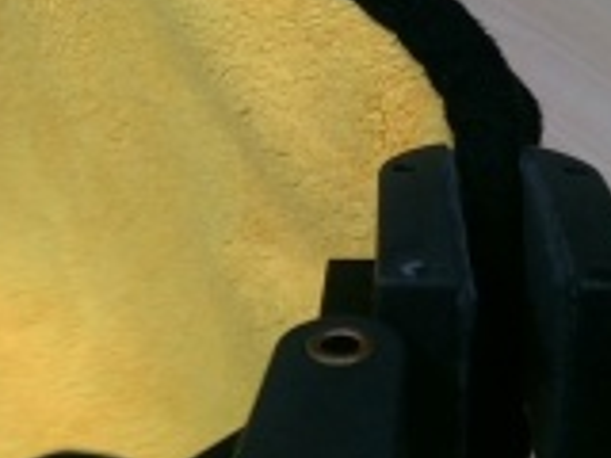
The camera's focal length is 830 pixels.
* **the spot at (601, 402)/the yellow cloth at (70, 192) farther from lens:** The yellow cloth at (70, 192).
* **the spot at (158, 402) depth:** 19.0 centimetres.
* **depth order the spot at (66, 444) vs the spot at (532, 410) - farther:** The spot at (66, 444).
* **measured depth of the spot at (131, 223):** 19.2 centimetres.
